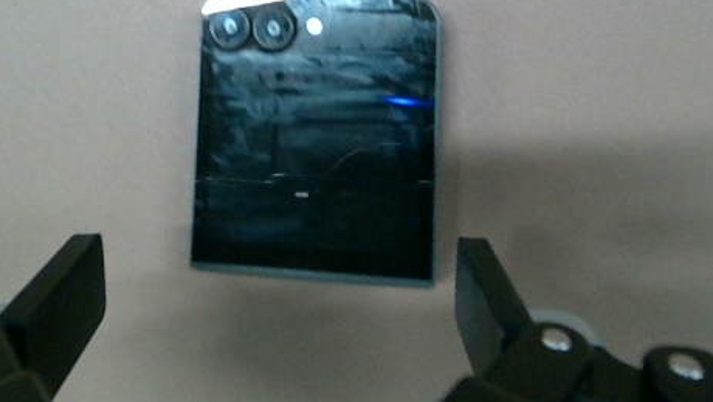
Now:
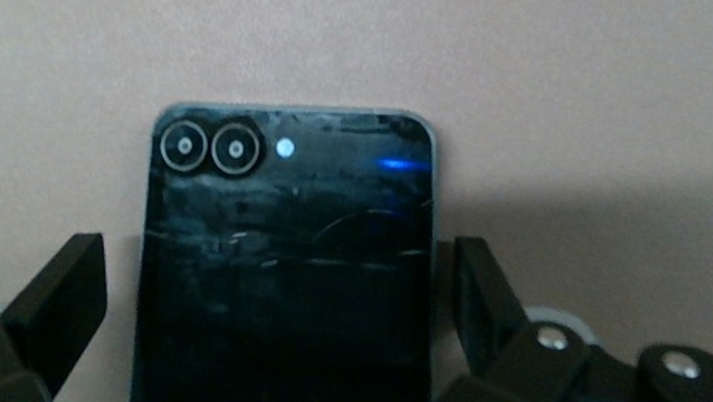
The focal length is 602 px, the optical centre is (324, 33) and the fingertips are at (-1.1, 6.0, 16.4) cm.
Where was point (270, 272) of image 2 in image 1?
[304, 128]
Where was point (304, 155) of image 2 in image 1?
[330, 33]
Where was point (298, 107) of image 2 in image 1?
out of view
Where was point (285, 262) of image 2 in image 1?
[316, 118]
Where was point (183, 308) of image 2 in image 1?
[232, 157]
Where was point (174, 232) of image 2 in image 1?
[223, 97]
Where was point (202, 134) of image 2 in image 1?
[244, 17]
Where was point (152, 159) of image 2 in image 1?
[203, 39]
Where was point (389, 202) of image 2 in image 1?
[401, 69]
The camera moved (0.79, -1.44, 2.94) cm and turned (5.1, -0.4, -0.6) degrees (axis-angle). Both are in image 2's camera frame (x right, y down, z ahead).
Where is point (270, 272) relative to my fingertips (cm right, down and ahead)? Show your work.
Same point in image 1: (304, 128)
Lens distortion: small
Corrected for the turn = (304, 128) rotated by (-5.1, 0.4, 0.6) degrees = (307, 184)
Parallax in y = 184 - 272 = -88 px
Pixels from centre = 184 - 33 = 151 px
Depth = (focal length × move down - pixels from centre × move ahead) / parallax = (602 × (-1.44) - 151 × 2.94) / (-88) = (-866.88 - 443.94) / (-88) = -1310.82 / (-88) = 14.9 cm
Right of the camera = (x - centre x) × depth / focal length = (270 - 324) × 14.9 / 602 = -1.3 cm
Down from the camera = (y - centre y) × depth / focal length = (272 - 33) × 14.9 / 602 = 5.9 cm
Offset = (right, down, depth) - fingertips = (-1.3, 5.9, 14.9) - (-1.1, 6.0, 16.4) = (-0.2, -0.1, -1.5) cm
If I closed now, would that point be between the fingertips? yes
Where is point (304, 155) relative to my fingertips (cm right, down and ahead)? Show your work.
Same point in image 1: (330, 33)
Lens distortion: small
Corrected for the turn = (330, 33) rotated by (-5.1, 0.4, 0.6) degrees = (334, 87)
Parallax in y = 87 - 155 = -68 px
Pixels from centre = 87 - 33 = 54 px
Depth = (focal length × move down - pixels from centre × move ahead) / parallax = (602 × (-1.44) - 54 × 2.94) / (-68) = (-866.88 - 158.76) / (-68) = -1025.64 / (-68) = 15.1 cm
Right of the camera = (x - centre x) × depth / focal length = (304 - 324) × 15.1 / 602 = -0.5 cm
Down from the camera = (y - centre y) × depth / focal length = (155 - 33) × 15.1 / 602 = 3.1 cm
Offset = (right, down, depth) - fingertips = (-0.5, 3.1, 15.1) - (-1.1, 6.0, 16.4) = (0.6, -2.9, -1.3) cm
If I closed now, would that point be between the fingertips? no
